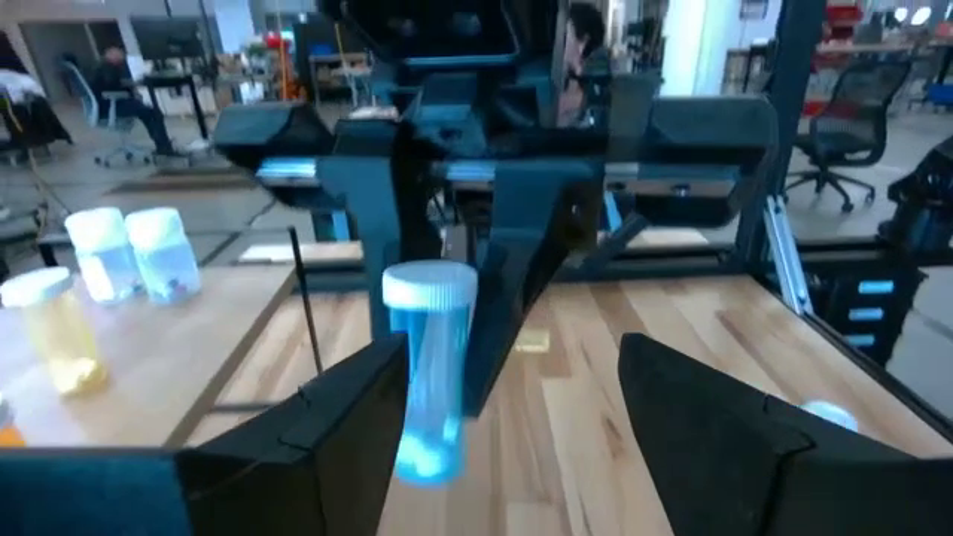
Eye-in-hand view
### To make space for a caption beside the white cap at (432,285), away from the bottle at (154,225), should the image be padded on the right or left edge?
right

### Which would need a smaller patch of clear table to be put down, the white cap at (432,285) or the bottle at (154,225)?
the white cap

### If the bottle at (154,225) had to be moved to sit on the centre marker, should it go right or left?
right

